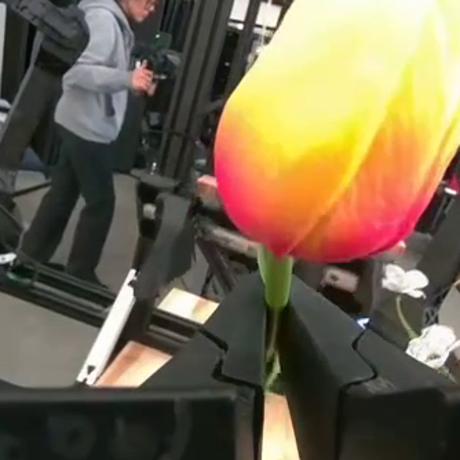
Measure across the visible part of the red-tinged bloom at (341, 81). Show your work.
Actual span ≈ 4.0 cm
Edge pixels: (270, 41), (457, 148)
Apparent span = √((457 − 270)² + (148 − 41)²) = 215 px
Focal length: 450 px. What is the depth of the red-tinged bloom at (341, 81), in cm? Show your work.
Distance = focal length × actual span ÷ apparent span = 450 × 4.0 ÷ 215 = 8.4 cm
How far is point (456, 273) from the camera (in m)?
0.551
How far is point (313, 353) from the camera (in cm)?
7.0
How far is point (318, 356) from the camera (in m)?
0.067
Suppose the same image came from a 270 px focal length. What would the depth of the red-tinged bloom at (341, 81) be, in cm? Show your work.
Distance = focal length × actual span ÷ apparent span = 270 × 4.0 ÷ 215 = 5.0 cm
